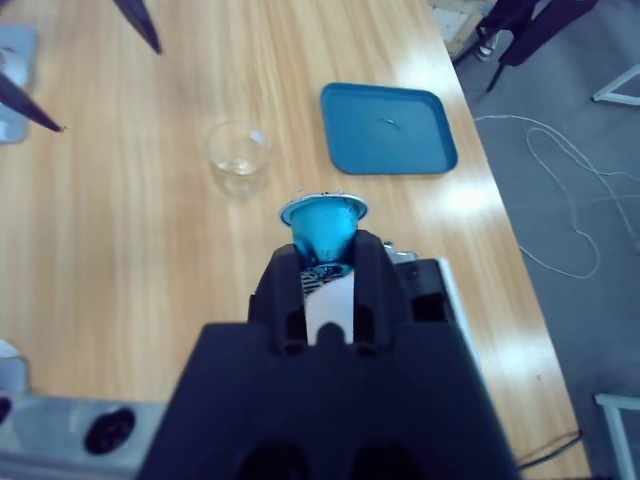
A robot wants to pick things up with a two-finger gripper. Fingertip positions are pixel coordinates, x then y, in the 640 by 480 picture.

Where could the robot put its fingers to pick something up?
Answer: [[231, 197], [233, 163]]

